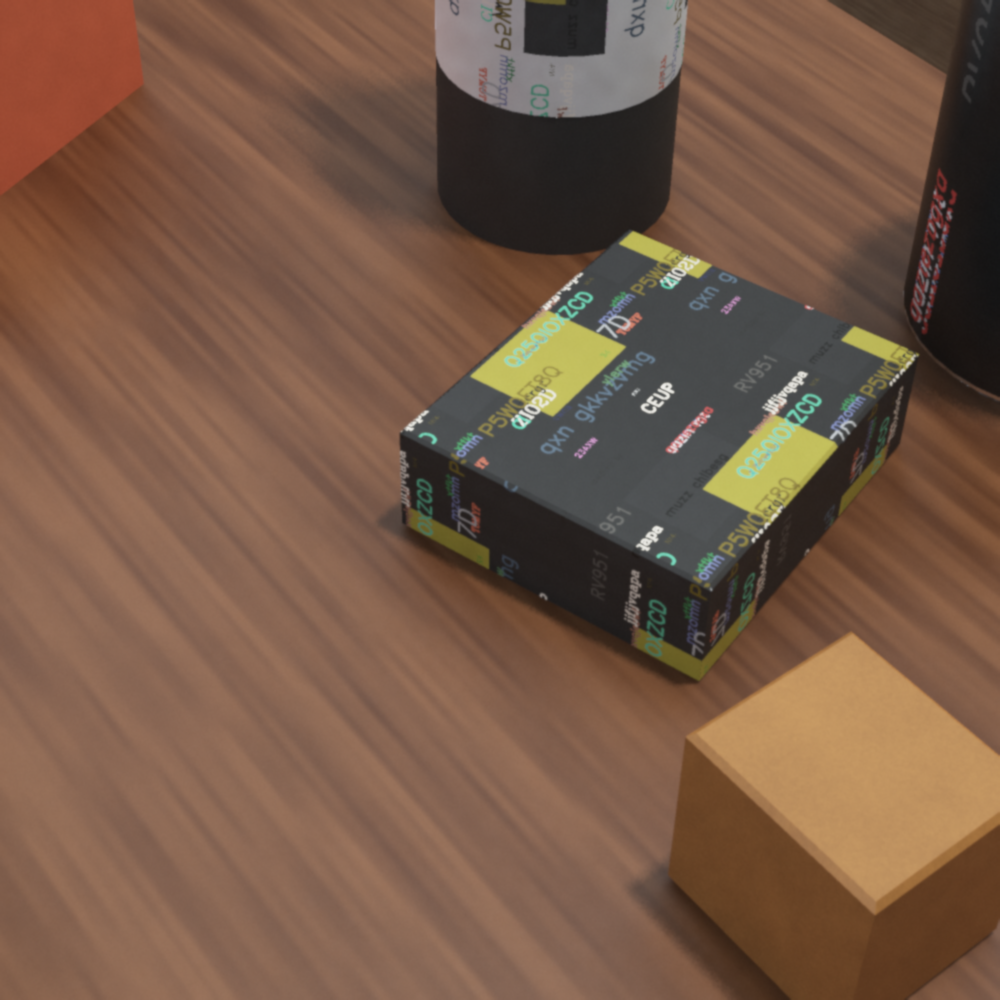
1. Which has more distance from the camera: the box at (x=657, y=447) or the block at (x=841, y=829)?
the box
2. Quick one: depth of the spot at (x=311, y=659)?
38.8 centimeters
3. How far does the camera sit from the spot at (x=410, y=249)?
48.3 centimeters
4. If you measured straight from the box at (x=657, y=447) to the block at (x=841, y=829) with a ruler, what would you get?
10.7 centimeters
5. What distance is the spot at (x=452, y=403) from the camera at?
40.1 centimeters
